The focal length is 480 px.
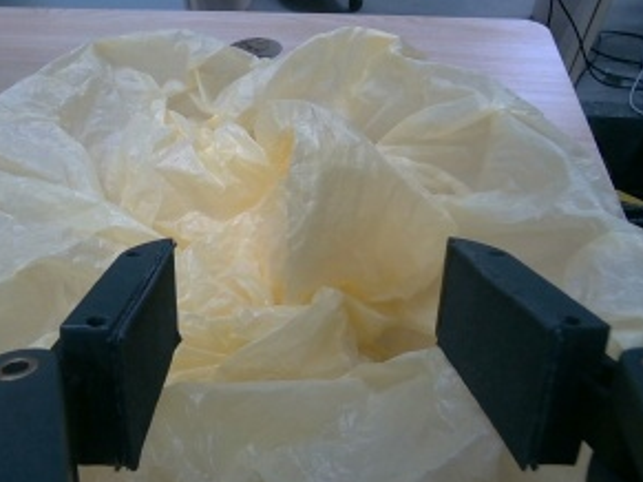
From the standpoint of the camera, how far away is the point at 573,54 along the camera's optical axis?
1400 mm

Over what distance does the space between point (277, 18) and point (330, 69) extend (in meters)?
0.277

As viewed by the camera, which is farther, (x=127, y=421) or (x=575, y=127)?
(x=575, y=127)

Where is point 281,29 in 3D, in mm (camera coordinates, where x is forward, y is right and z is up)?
(440, -37, 195)

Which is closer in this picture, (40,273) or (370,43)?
(40,273)

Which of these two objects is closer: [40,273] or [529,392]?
[529,392]

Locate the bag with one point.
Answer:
(288, 197)

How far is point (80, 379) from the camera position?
2.62 inches

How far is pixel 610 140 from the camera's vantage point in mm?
1283

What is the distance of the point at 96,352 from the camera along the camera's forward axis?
0.066 metres

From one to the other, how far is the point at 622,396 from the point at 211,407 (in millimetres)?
87

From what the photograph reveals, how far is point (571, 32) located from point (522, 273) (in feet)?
5.064

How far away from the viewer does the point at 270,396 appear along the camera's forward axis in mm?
126

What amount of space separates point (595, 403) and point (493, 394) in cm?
1.8

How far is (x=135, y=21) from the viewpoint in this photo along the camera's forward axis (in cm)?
46.3

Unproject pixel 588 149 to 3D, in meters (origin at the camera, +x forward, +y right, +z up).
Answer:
(0.315, 0.164, 0.057)

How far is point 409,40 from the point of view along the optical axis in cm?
42.0

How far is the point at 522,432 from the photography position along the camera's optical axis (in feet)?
0.256
